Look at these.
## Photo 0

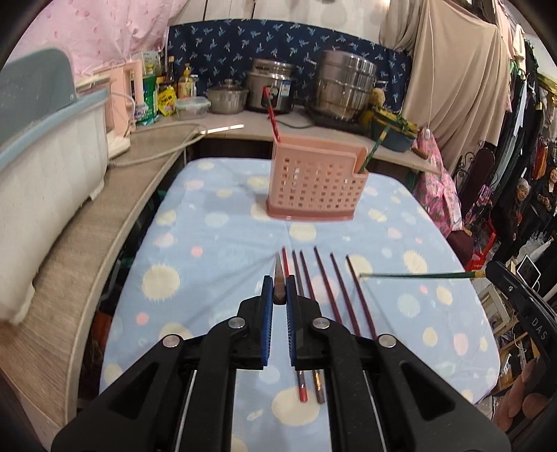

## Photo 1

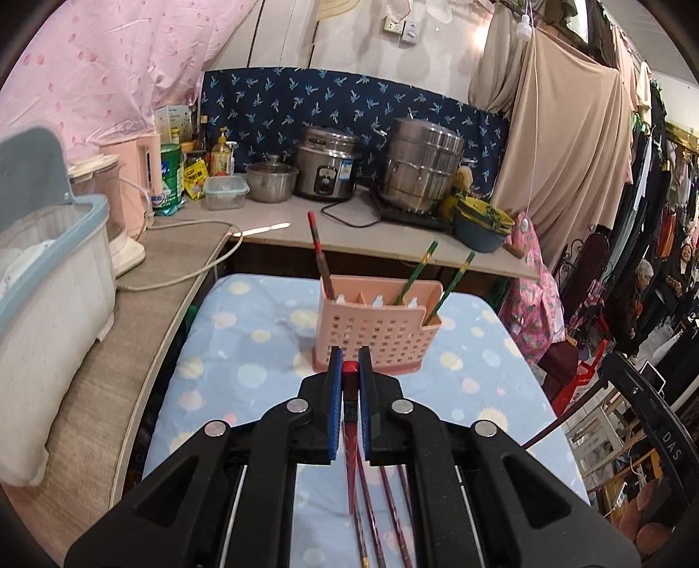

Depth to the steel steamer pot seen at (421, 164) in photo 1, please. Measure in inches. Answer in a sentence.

It's roughly 31.4 in from the lens.

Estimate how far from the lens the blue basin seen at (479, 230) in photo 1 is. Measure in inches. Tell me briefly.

Approximately 32.9 in.

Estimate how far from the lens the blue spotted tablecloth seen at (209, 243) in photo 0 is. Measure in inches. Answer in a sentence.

It's about 13.4 in away.

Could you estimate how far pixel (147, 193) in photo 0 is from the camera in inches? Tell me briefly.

About 12.8 in from the camera.

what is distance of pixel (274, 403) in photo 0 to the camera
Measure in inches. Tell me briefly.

Around 7.0 in.

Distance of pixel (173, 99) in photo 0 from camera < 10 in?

No

